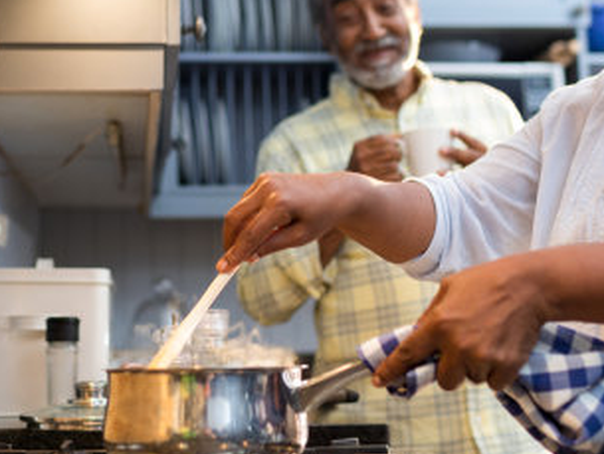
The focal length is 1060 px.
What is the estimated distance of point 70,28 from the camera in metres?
1.49

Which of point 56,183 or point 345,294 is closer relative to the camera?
point 345,294

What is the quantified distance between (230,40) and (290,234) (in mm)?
1846

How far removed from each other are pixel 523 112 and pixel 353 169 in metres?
0.92

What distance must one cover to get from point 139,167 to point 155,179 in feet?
0.17

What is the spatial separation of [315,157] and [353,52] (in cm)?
23

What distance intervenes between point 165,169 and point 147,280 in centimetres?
60

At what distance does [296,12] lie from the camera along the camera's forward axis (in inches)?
114

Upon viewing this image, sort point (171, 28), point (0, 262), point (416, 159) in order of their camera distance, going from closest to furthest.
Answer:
1. point (171, 28)
2. point (416, 159)
3. point (0, 262)

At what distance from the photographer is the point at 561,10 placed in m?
2.74

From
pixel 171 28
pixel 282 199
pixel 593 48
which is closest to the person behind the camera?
pixel 282 199

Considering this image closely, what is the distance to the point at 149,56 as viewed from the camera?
4.97 ft

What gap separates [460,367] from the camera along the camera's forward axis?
81 cm

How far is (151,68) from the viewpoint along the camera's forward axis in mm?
1515

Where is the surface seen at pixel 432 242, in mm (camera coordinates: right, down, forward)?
(150, 18, 1250)

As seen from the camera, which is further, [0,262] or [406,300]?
[0,262]

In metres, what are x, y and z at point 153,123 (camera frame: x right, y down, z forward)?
(-0.25, -0.18, 1.78)

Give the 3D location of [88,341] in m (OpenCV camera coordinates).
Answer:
(-0.37, 0.20, 1.80)

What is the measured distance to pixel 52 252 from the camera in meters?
3.21

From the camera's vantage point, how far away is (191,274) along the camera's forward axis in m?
3.20

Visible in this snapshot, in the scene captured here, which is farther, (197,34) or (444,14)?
(444,14)

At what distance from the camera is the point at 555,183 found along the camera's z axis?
48.3 inches

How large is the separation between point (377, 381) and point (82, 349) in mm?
1063
